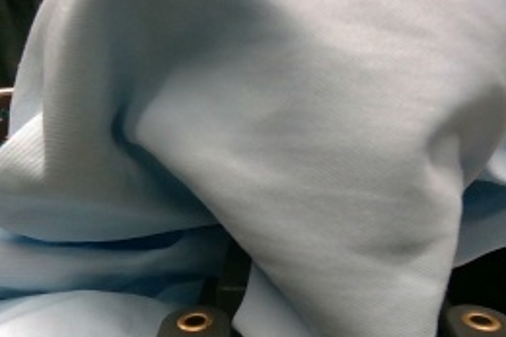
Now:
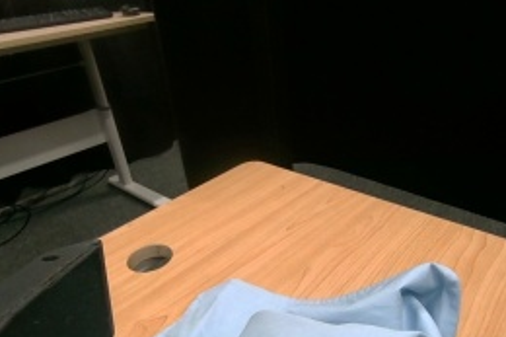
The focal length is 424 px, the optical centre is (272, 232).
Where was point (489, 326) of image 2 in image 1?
out of view
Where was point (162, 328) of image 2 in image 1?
out of view
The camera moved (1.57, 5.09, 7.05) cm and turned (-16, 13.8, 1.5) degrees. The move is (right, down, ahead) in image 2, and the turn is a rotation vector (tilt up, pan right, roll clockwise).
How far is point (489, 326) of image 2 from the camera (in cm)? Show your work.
Same point in image 1: out of view, so can't triangulate
Depth ≈ 35.5 cm
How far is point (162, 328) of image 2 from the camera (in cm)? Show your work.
Same point in image 1: out of view, so can't triangulate
Depth ≈ 37.8 cm
